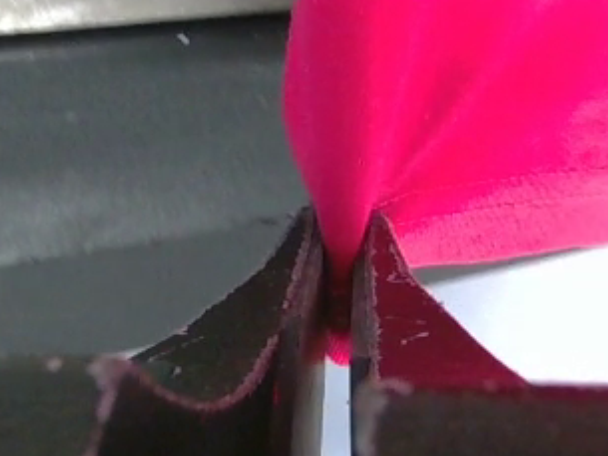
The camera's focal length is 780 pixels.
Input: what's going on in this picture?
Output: a gripper's two dark fingers are holding the edge of a bright pink-red piece of cloth over a dark grey and white background.
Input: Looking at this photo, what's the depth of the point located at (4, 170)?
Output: 7 in
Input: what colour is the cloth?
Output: bright pinkish red
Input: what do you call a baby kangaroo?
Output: a joey
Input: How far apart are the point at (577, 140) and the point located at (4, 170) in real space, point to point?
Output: 5 in
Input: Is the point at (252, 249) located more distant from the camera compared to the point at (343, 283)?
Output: yes
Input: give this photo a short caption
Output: gripper pinching bright fabric
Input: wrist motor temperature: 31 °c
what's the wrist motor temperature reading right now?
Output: the wrist motor is at 31 °c.
